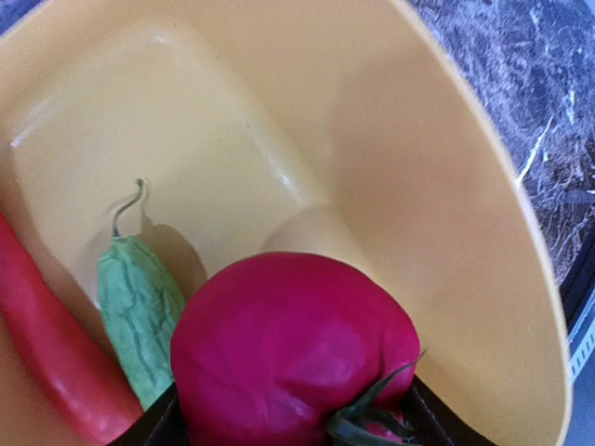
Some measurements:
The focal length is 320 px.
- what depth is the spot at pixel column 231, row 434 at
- 6.3 cm
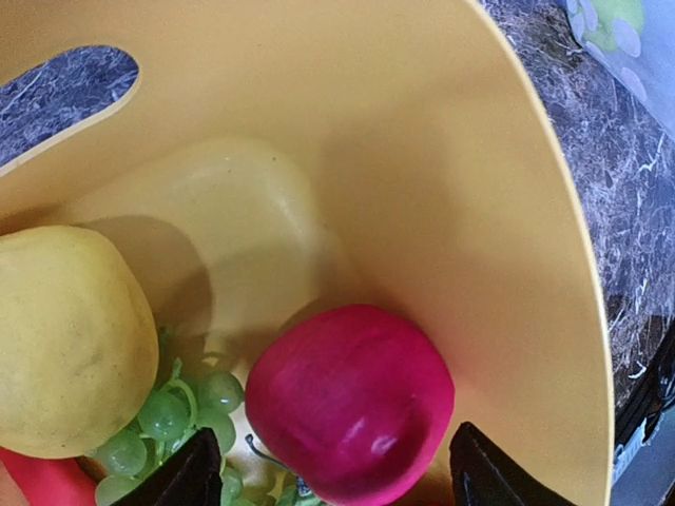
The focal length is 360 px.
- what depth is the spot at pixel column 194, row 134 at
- 12.3 cm
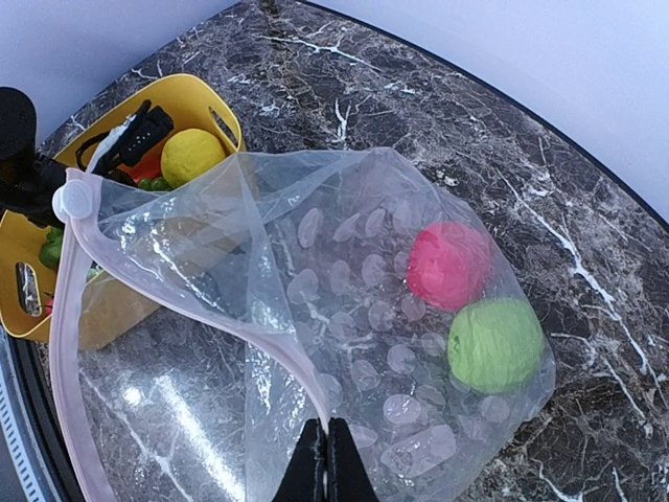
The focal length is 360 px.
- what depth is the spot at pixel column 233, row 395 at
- 30.9 cm
